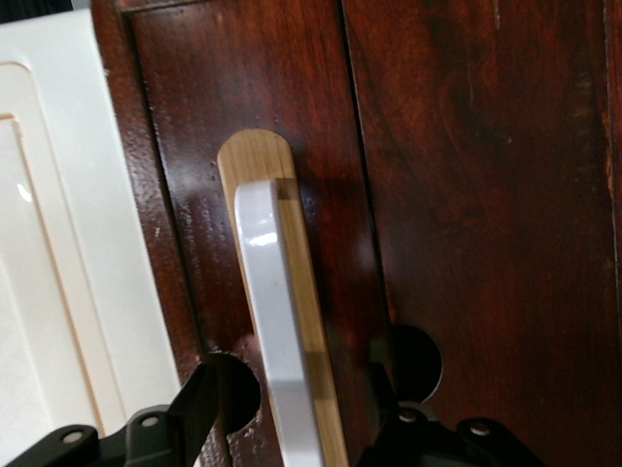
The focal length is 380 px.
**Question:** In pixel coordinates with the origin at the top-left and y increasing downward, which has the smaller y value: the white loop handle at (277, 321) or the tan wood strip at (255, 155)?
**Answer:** the tan wood strip

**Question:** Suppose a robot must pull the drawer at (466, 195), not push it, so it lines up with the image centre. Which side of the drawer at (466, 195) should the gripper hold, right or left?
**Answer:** left

